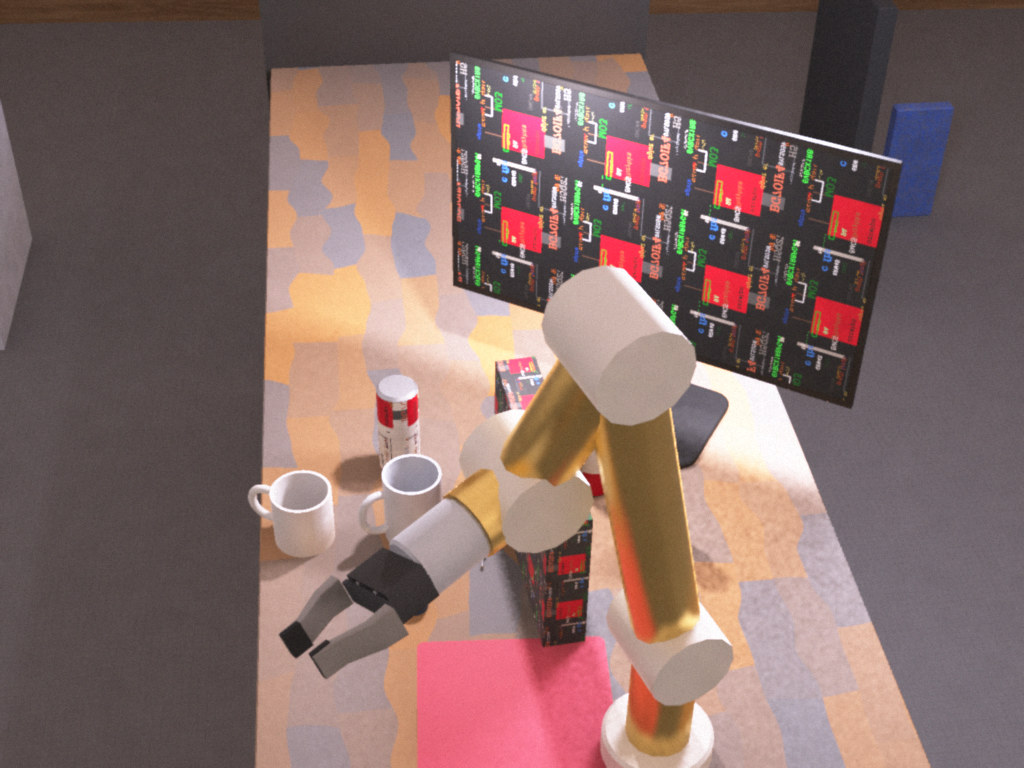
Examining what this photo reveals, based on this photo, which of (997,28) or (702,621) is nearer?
(702,621)

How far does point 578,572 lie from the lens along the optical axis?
1.623 metres

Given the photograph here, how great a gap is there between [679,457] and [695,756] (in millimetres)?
499

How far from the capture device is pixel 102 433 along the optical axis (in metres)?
3.177

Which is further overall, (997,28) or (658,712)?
(997,28)

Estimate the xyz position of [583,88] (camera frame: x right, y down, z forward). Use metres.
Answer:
(0.086, -0.354, 1.761)

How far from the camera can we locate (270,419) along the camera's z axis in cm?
200.0

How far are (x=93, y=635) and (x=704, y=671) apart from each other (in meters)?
1.625

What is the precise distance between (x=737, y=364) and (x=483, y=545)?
68.9 centimetres

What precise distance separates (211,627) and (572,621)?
1.264 m

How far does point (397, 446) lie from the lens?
1876 millimetres

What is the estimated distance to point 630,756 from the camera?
1531 millimetres

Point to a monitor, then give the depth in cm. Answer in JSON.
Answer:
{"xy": [678, 222], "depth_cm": 180.6}

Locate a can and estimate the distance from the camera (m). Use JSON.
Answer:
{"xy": [397, 418], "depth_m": 1.846}

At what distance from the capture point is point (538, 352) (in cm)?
212.5

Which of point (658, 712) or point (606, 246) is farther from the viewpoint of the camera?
point (606, 246)

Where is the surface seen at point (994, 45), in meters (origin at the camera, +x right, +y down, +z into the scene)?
(1.545, -1.084, 4.707)

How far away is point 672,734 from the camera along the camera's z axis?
4.954 ft

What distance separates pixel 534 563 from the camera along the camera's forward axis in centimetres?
167.8
